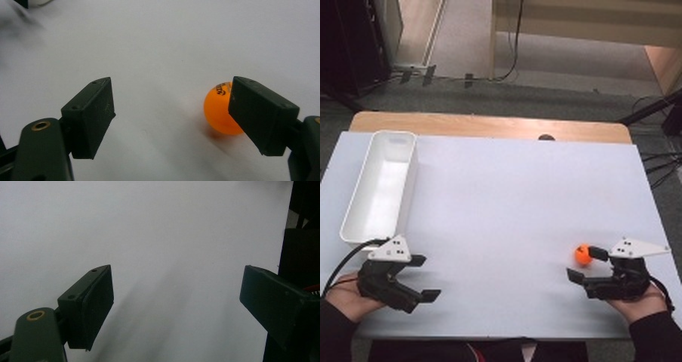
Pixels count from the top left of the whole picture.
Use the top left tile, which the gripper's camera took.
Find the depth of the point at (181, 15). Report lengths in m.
0.230 m
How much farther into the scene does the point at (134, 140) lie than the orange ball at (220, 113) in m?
0.028 m
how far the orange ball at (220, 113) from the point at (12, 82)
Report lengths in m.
0.260 m
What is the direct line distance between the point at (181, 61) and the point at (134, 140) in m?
0.099 m
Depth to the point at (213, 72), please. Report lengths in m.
0.170 m
